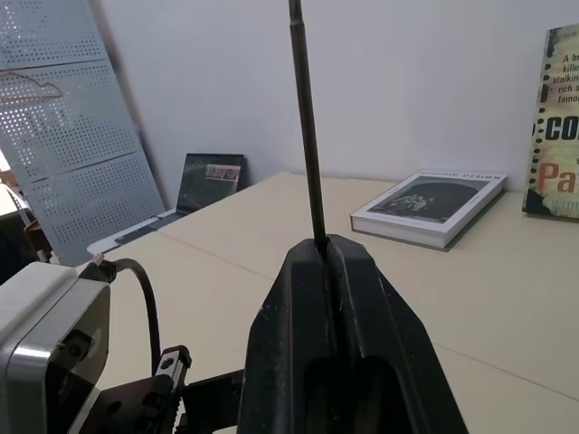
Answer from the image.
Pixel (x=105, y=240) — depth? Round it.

48 inches

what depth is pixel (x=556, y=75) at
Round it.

18 inches

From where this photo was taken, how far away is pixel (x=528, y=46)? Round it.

19 inches

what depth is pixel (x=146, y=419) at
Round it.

5 inches

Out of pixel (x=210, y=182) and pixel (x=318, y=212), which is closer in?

pixel (x=318, y=212)

